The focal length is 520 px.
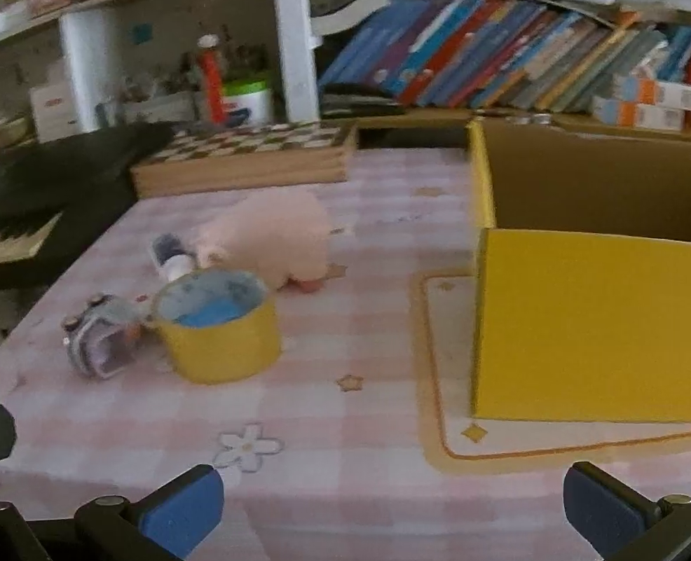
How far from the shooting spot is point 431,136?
817 mm

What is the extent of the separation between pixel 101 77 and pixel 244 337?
0.822 m

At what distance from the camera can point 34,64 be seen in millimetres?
1015

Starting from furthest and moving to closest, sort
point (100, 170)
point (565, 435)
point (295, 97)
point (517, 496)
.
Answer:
1. point (295, 97)
2. point (100, 170)
3. point (565, 435)
4. point (517, 496)

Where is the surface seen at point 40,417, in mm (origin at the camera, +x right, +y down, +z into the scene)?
(-220, 89, 319)

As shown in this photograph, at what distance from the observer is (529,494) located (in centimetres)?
23.8

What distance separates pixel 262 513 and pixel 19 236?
1.817ft

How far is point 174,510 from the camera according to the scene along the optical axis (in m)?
0.095

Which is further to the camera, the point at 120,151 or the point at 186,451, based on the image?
the point at 120,151

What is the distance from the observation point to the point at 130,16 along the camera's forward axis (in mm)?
956

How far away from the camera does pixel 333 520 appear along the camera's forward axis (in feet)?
0.840

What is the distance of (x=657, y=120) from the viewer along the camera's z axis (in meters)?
0.711

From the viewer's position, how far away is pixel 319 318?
39.2 cm

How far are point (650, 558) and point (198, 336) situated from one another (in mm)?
295

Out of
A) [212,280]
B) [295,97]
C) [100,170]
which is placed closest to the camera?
[212,280]

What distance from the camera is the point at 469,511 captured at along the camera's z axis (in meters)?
0.244

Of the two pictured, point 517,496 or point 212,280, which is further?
point 212,280

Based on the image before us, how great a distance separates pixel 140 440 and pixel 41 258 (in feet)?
1.191

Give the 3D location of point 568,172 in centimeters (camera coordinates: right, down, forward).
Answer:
(18.6, -9.6, 41.1)

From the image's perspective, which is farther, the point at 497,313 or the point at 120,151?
the point at 120,151

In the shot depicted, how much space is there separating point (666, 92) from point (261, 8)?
745mm

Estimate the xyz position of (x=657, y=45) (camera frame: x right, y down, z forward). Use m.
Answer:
(0.504, -0.413, 0.701)

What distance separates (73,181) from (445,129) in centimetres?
57.4
